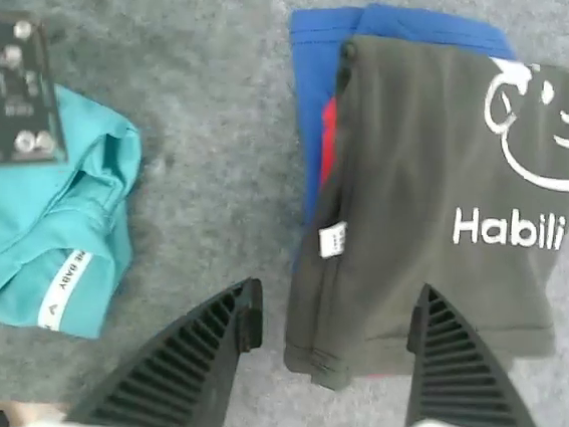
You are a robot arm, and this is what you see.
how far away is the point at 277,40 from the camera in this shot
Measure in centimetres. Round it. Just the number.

27

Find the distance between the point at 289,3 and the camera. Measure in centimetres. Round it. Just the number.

27

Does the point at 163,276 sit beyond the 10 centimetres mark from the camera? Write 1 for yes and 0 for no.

1

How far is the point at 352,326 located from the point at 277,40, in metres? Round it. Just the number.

0.17

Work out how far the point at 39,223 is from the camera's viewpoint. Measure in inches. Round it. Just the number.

9

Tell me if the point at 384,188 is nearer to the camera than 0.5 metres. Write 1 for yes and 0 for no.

1

